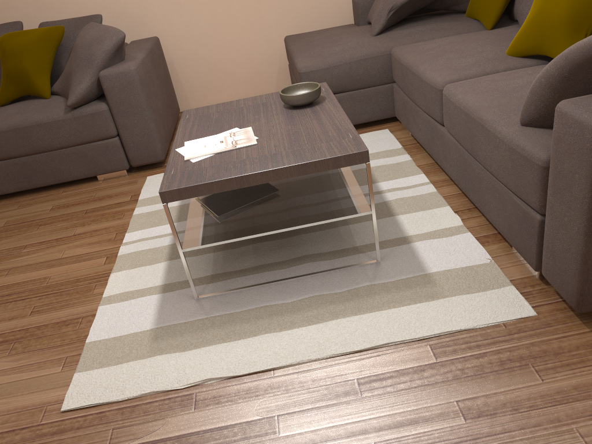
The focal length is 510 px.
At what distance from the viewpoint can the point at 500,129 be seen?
206cm

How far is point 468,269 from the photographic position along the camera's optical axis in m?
2.18

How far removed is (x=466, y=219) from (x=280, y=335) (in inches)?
44.3

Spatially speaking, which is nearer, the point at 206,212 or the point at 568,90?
the point at 568,90

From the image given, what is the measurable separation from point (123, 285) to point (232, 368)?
35.4 inches

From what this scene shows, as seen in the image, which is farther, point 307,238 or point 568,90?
point 307,238

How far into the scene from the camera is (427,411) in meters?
1.61

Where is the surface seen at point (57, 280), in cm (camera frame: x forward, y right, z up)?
(269, -125, -30)

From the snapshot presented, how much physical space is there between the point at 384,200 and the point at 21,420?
195 cm

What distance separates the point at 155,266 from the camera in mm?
2617

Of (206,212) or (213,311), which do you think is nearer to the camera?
(213,311)

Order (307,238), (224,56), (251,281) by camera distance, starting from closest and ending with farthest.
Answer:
(251,281) < (307,238) < (224,56)

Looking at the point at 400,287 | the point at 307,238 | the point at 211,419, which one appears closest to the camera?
the point at 211,419

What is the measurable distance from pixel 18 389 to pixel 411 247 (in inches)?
69.2

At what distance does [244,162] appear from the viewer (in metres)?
2.15

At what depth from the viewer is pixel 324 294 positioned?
2.19 meters

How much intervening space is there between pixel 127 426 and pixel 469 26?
3.31 m

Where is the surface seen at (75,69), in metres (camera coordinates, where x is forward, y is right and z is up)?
(3.52, -1.52, 1.05)

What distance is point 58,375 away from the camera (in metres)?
2.05

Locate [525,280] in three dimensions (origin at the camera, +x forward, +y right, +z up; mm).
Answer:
(2061, 924, -234)

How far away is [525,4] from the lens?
3245 mm

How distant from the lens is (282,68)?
496 centimetres

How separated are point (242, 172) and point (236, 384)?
0.81 m
